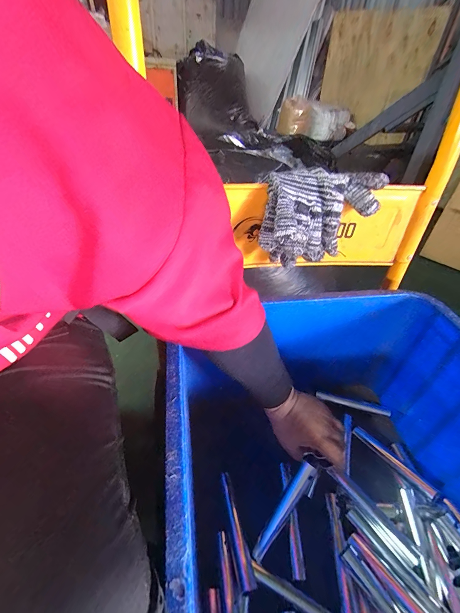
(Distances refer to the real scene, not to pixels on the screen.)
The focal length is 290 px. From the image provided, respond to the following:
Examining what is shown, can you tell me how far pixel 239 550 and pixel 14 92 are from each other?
49.2 centimetres

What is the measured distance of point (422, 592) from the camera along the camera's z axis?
0.359 metres

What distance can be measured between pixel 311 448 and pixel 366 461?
0.153 metres

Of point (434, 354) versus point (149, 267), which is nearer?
point (149, 267)

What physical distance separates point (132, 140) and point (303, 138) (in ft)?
3.422

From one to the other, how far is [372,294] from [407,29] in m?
2.393

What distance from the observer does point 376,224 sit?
0.449 m

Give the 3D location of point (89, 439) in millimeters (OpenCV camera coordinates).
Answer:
(-104, 98, 216)

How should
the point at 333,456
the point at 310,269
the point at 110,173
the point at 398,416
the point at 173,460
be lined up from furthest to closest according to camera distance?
the point at 310,269
the point at 398,416
the point at 333,456
the point at 173,460
the point at 110,173

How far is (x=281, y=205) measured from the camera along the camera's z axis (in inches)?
14.25

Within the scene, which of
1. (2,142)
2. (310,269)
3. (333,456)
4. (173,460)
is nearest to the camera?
(2,142)

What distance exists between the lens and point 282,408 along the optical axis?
1.418 ft

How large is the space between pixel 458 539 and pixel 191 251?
495 millimetres

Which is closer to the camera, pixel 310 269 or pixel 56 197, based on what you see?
pixel 56 197

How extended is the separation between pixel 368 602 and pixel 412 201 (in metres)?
0.529

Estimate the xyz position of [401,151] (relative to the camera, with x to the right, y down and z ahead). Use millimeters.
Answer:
(1346, -1221, 2275)

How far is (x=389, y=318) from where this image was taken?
1.590 ft

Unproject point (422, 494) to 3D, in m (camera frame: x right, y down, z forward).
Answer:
(0.280, 0.274, 0.428)

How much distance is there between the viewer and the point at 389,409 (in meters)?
0.552

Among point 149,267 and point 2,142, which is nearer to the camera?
point 2,142

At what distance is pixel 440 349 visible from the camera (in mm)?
438

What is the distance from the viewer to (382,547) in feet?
1.287

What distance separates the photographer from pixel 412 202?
0.439 m
